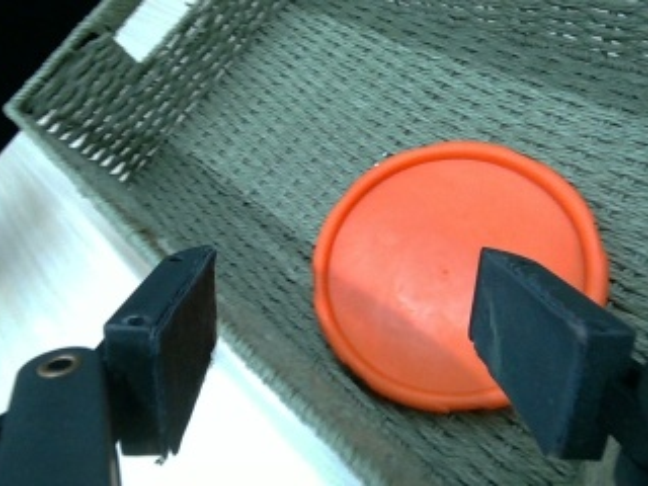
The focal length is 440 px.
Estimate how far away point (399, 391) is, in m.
0.222
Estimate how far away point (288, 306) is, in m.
0.288
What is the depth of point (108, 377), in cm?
6.8
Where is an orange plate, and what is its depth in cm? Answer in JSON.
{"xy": [454, 197], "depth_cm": 25.0}
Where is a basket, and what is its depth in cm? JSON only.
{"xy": [213, 138], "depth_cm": 37.4}
